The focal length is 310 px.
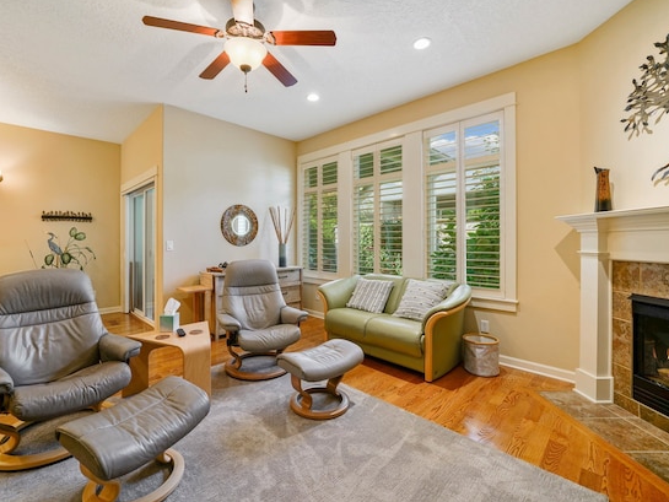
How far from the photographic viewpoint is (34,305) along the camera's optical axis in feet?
7.09

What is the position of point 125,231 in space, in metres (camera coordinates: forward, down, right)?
(5.19, -0.34, -3.62)

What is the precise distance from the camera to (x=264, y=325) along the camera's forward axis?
3278 mm

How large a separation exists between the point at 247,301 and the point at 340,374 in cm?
143

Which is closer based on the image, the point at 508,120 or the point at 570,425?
the point at 570,425

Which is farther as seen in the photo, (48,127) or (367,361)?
(48,127)

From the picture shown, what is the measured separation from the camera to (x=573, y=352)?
2860 millimetres

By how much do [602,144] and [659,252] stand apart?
0.99 meters

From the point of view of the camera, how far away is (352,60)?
2979mm

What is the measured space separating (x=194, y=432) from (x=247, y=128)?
413 centimetres

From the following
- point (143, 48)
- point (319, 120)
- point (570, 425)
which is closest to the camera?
point (570, 425)

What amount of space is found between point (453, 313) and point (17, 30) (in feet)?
14.5

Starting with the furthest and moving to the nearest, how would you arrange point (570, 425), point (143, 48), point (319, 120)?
1. point (319, 120)
2. point (143, 48)
3. point (570, 425)

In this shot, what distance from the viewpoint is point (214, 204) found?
14.2 feet

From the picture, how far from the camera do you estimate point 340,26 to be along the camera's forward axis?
2488 millimetres

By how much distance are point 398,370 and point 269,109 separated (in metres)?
3.56

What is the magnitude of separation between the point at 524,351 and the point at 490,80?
280 cm

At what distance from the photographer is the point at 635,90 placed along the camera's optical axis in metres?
2.33

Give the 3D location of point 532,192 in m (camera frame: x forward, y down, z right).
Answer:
(3.04, -0.57, 1.91)

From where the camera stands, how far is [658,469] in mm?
1814

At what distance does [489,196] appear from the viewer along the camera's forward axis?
10.8 ft

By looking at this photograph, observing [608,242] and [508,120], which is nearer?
[608,242]

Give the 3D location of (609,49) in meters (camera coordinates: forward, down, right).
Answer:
(2.51, -1.61, 2.19)
